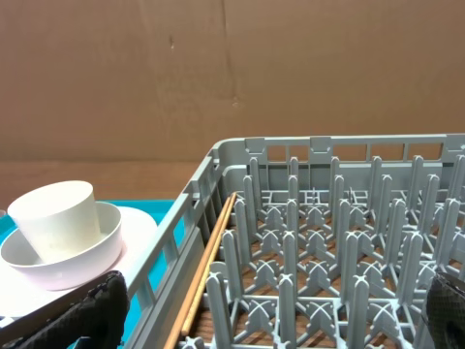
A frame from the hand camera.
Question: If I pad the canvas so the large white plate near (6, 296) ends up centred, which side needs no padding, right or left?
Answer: Right

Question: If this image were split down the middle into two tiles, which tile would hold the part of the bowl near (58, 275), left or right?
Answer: Left

